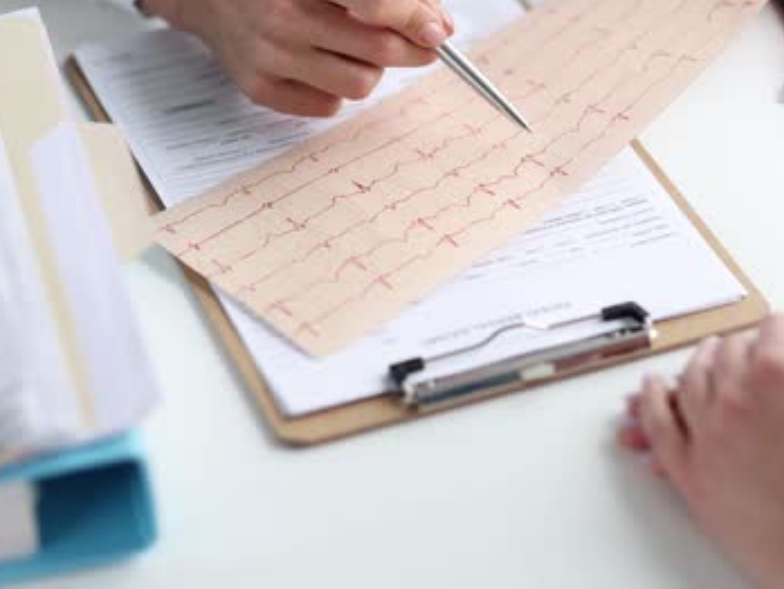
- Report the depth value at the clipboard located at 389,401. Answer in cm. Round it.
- ~84 cm
